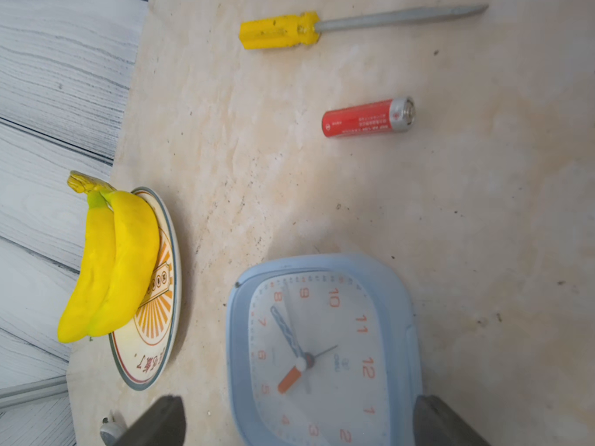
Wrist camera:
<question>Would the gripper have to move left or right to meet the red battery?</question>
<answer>right</answer>
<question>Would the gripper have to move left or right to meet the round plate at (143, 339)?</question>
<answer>left</answer>
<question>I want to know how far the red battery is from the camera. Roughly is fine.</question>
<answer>approximately 13 cm</answer>
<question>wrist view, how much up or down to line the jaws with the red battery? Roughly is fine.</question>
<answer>7 cm up</answer>
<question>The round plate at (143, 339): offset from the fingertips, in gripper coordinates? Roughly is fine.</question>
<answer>15 cm left, 14 cm down and 16 cm forward</answer>
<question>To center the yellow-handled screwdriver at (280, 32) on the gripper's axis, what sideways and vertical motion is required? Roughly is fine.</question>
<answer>1 cm left and 11 cm up</answer>
